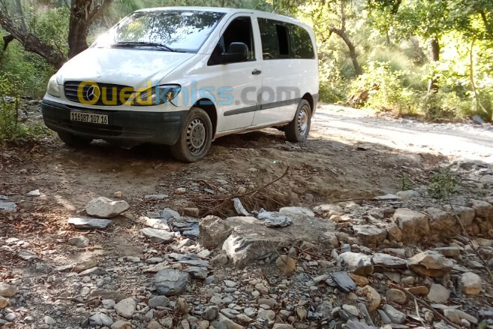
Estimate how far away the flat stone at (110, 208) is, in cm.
449.6
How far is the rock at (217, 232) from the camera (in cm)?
399.4
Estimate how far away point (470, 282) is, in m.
3.559
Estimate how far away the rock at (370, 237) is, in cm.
408.6
